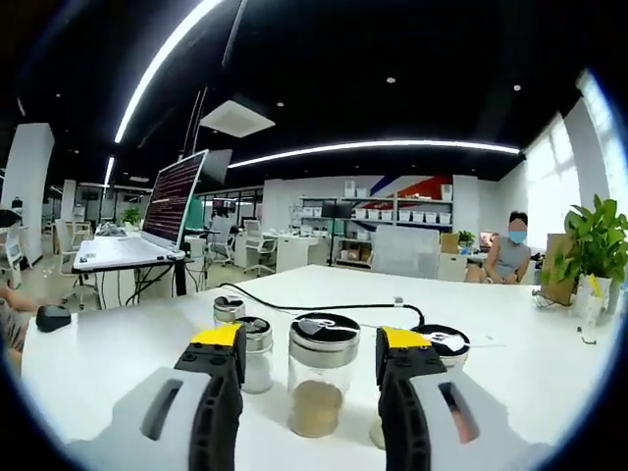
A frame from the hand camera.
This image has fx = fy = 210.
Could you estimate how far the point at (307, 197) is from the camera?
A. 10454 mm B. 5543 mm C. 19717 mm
B.
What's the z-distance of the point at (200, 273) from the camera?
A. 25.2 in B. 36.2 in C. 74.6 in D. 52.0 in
C.
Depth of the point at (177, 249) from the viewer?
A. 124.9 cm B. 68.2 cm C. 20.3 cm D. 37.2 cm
D.
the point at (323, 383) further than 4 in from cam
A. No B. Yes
B.
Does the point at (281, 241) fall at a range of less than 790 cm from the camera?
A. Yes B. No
A.
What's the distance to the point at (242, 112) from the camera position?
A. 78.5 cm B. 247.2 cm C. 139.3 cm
B.
